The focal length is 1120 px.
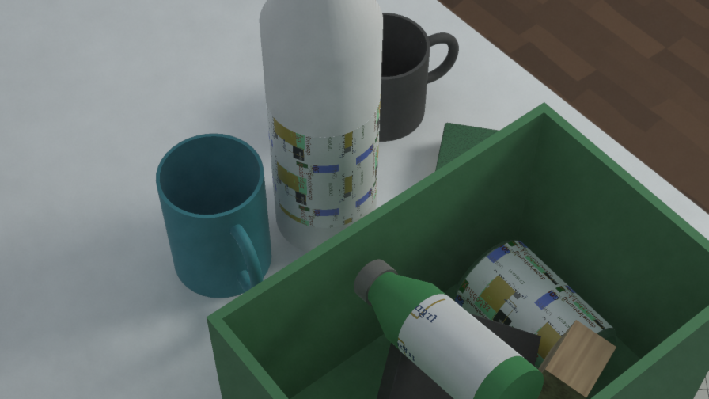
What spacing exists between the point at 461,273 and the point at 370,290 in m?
0.178

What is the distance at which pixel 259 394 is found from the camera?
2.304 feet

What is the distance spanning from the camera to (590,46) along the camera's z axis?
7.547 ft

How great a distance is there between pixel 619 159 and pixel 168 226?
1.368 feet

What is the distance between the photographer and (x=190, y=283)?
3.015 ft

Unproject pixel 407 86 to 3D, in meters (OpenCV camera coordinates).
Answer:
(0.047, -0.099, 0.976)

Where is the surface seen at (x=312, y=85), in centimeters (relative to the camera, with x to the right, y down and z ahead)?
(-3.0, -8.0, 78.2)

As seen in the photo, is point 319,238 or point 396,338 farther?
point 319,238

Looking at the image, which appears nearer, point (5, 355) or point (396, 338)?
point (396, 338)

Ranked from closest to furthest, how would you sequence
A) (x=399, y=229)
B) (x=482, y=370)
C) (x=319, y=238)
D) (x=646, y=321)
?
(x=482, y=370)
(x=399, y=229)
(x=646, y=321)
(x=319, y=238)

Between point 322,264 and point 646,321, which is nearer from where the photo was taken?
point 322,264

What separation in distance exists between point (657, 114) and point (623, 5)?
1.008 ft

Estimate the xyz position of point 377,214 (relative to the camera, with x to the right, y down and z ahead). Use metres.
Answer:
(0.015, 0.011, 0.763)

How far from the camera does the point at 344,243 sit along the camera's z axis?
754mm

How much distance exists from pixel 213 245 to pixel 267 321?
0.418 feet

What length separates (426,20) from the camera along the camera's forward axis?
1123 millimetres

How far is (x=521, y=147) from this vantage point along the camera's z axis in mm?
836

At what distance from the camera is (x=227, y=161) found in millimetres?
907

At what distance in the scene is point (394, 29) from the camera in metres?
1.021

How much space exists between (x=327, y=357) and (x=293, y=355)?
0.048 m

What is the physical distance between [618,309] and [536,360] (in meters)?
0.096

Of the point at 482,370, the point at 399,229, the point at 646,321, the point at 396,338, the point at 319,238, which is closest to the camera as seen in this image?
the point at 482,370

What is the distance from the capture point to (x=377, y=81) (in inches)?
32.27
